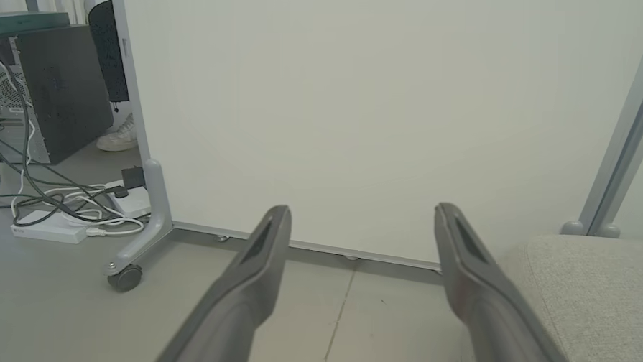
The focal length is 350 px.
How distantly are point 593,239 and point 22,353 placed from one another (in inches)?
36.34

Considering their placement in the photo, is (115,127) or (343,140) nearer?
(343,140)

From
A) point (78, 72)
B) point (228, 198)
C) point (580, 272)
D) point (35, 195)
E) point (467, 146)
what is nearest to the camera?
point (580, 272)

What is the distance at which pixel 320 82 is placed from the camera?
2.187ft

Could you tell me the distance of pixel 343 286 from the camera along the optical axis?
820 mm

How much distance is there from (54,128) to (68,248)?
2.034 feet

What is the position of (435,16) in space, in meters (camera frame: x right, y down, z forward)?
(0.191, -0.278, 0.568)

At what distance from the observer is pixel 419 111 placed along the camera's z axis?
650mm

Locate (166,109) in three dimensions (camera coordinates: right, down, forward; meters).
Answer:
(-0.323, -0.151, 0.768)

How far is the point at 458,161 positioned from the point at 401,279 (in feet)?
1.06

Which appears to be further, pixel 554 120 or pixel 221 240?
pixel 221 240

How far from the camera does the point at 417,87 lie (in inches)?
24.83

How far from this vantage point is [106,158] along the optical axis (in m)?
1.43

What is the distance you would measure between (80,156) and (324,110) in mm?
1173

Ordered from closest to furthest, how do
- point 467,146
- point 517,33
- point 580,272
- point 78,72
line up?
point 580,272 < point 517,33 < point 467,146 < point 78,72

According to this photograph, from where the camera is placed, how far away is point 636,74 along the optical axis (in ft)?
1.75

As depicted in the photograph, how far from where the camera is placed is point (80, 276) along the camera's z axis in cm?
83.8

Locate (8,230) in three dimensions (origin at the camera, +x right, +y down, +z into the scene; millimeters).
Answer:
(-799, 124, 976)

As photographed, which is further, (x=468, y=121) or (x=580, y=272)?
(x=468, y=121)

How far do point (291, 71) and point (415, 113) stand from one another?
0.25 metres

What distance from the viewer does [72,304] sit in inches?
30.24

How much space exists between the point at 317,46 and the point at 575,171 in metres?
0.54

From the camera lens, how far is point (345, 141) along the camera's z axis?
71.2 cm
